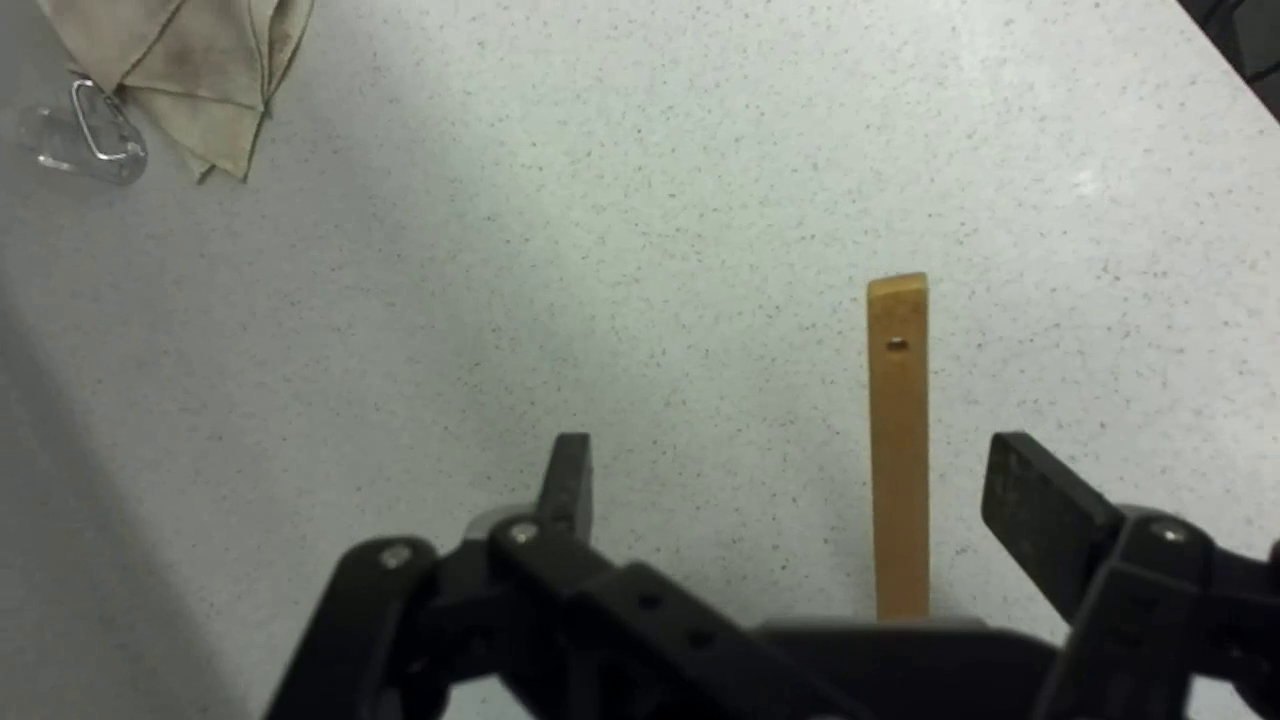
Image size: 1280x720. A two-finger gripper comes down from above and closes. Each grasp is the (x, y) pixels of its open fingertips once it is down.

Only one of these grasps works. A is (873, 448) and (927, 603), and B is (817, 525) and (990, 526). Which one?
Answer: B

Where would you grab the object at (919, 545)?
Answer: [[832, 455], [968, 459]]

